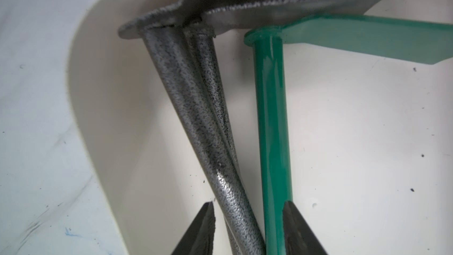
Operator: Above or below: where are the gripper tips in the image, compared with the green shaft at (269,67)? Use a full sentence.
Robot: The gripper tips appear below the green shaft at (269,67) in the image.
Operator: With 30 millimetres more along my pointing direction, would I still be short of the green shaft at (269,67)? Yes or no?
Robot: Yes
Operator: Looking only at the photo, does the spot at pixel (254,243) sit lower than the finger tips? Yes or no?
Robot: Yes.
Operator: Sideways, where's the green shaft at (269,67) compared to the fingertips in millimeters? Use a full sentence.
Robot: The sideways correction needed to align the end effector with the green shaft at (269,67) is 19 millimetres to the right.
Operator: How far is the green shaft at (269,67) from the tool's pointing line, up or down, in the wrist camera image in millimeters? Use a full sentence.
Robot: The up/down offset of the green shaft at (269,67) from the tool axis, in the gripper's own frame, is 57 millimetres up.
